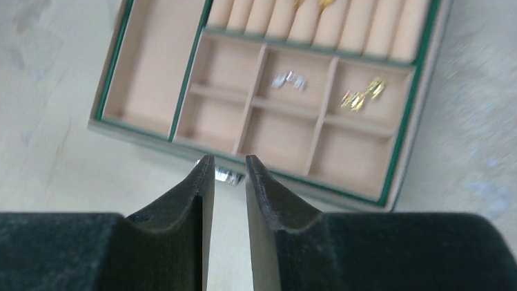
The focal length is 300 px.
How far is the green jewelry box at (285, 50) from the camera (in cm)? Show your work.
Actual size: about 22.3 cm
Edges: (121, 5), (426, 90)
Apparent size = sqrt((426 - 121)^2 + (90 - 5)^2) = 317 px
Depth = focal length * actual size / apparent size = 300 * 22.3 / 317 = 21.1 cm
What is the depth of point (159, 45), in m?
0.24
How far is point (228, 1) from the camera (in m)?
0.22
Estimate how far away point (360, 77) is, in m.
0.20
